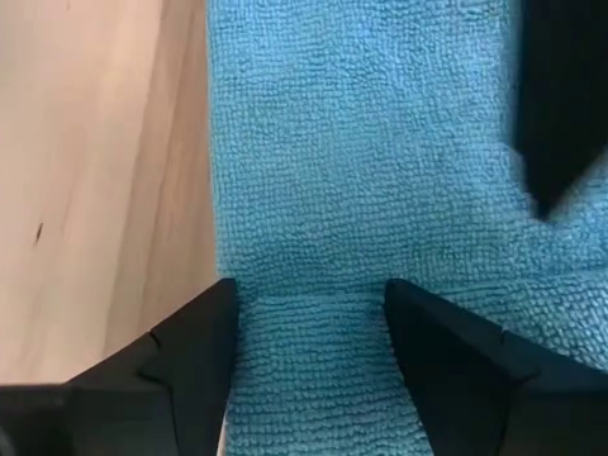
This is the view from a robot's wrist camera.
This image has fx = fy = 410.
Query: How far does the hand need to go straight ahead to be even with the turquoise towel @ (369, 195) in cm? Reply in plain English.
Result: Estimated 1.4 cm.
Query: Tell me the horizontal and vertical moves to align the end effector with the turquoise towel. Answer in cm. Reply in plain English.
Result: Correction is 1.2 cm to the right and 2.5 cm up.
